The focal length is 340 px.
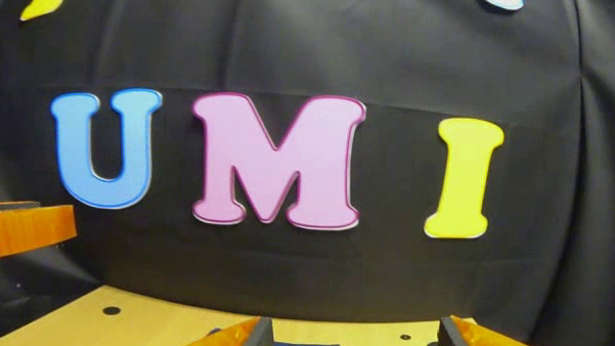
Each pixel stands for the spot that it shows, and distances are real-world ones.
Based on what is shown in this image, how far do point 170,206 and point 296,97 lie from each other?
1.304 ft

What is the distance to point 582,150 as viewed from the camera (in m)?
0.65

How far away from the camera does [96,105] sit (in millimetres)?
678

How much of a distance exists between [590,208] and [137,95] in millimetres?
1156

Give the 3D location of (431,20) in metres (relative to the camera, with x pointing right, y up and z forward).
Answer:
(0.264, 0.386, 0.623)

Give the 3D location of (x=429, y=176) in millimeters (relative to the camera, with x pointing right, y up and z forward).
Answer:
(263, -9, 678)

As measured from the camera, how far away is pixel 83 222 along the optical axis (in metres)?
0.74

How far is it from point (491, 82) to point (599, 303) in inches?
28.05

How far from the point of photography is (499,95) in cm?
64.5

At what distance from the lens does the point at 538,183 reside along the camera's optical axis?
2.207ft

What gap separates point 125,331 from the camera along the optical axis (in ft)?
2.07

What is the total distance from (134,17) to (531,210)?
1.12 meters

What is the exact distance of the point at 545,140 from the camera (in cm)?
65.5

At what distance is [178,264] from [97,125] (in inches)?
17.16

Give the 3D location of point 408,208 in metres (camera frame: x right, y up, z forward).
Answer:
(0.220, -0.088, 0.692)

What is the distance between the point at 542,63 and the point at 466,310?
764mm

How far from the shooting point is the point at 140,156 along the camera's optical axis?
696 mm

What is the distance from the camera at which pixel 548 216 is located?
0.69 metres
